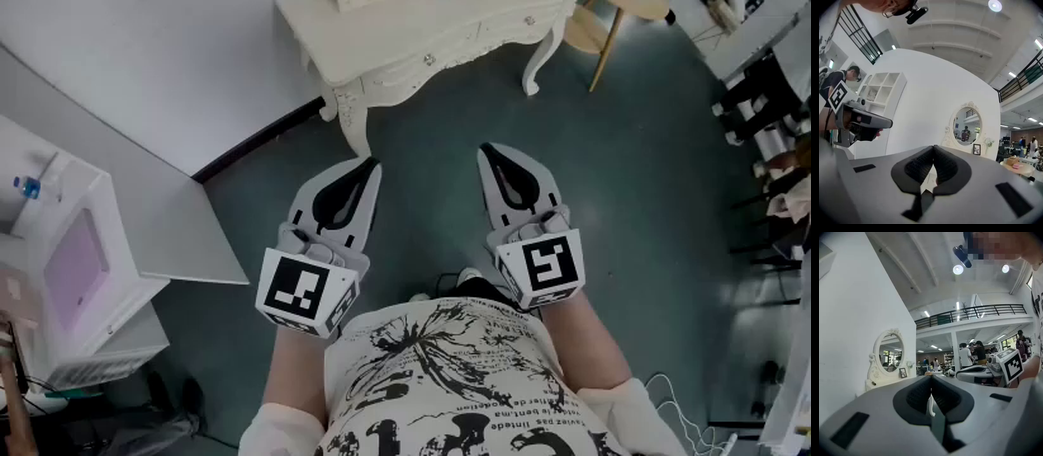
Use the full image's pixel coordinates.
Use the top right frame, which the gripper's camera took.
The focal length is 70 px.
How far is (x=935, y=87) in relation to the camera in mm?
1179

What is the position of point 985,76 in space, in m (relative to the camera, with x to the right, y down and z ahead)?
(3.019, -1.993, 2.756)

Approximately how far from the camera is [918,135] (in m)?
1.000

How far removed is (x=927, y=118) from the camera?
1.053 metres

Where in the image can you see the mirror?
(966,127)

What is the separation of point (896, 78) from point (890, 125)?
4.505ft

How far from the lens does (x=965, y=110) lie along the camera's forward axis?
1.014m

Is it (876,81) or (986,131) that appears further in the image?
(876,81)

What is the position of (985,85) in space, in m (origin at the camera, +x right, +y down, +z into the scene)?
(1.121, -0.544, 1.082)

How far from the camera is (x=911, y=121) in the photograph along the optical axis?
3.524 feet

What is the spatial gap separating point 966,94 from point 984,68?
3.631m

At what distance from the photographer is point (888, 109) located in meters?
0.981

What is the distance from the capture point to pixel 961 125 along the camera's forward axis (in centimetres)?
96.9

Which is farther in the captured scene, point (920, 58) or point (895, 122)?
point (920, 58)

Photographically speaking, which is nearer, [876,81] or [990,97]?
[990,97]

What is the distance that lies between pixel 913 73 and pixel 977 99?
140.9 cm

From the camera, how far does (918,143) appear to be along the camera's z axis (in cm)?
96.8

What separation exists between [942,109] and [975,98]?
2.085ft
